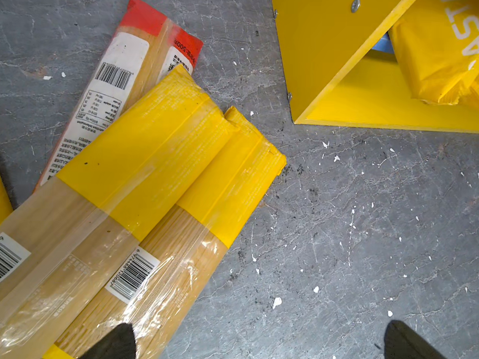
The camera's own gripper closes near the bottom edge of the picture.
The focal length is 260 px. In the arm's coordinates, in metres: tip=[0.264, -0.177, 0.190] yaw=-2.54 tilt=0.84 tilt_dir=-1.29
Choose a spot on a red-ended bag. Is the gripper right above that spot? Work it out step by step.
Red-ended bag: pixel (128, 67)
Going straight down, the gripper lands at: (198, 305)
Gap right in the picture ~ -0.088 m
Gap up in the picture ~ 0.212 m
Picture right, in the arm's axes = (cos(yaw), sin(yaw)) = (cos(-2.54), sin(-2.54)) = (-0.824, -0.566)
Picture up, in the arm's axes = (-sin(yaw), cos(yaw)) = (0.566, -0.824)
Move = gap right * picture right + gap up * picture up = -0.088 * (-0.824, -0.566) + 0.212 * (0.566, -0.824) = (0.193, -0.125) m
New position = tip + move = (0.264, -0.177) + (0.193, -0.125) = (0.457, -0.302) m
Length of the move = sqrt(0.193**2 + (-0.125)**2) = 0.230 m
Lined up (within 0.02 m)? 0.230 >= 0.02, so no
